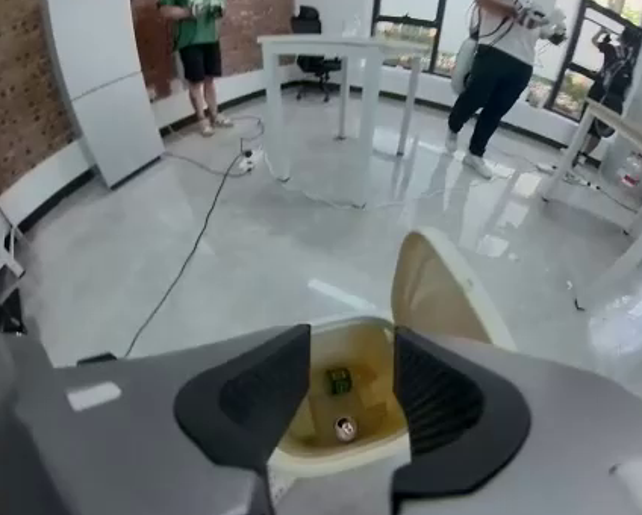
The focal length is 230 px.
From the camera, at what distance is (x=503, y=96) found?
874 mm

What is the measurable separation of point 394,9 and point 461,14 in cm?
87.0

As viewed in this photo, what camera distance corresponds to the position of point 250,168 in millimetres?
1356

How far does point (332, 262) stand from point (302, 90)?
2.880 meters

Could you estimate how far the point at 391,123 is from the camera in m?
1.844

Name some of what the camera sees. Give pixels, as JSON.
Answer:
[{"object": "can", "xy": [345, 430]}]

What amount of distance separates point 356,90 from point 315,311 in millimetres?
3088

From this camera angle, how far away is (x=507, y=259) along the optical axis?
0.854m

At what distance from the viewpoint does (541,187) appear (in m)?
1.194

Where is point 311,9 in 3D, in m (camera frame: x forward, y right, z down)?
(1.761, -0.245, -2.902)

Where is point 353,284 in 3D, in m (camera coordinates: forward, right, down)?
(0.857, 0.121, 0.101)

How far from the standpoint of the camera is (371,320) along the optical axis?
372 mm

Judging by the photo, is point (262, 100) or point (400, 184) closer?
point (400, 184)

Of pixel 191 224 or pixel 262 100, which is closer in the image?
pixel 191 224

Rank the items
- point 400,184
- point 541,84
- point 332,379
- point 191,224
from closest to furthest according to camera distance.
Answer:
1. point 332,379
2. point 191,224
3. point 400,184
4. point 541,84

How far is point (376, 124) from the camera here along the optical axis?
181.3 centimetres

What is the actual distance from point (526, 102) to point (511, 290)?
274.9cm

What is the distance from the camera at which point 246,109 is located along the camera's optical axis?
2.165m
